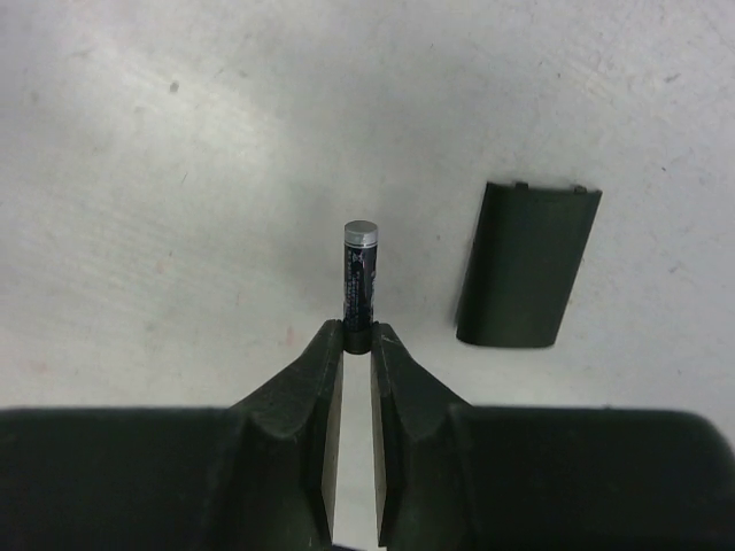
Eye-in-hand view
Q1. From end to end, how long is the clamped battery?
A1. 0.042 meters.

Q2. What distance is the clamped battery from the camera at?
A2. Roughly 0.128 meters from the viewpoint.

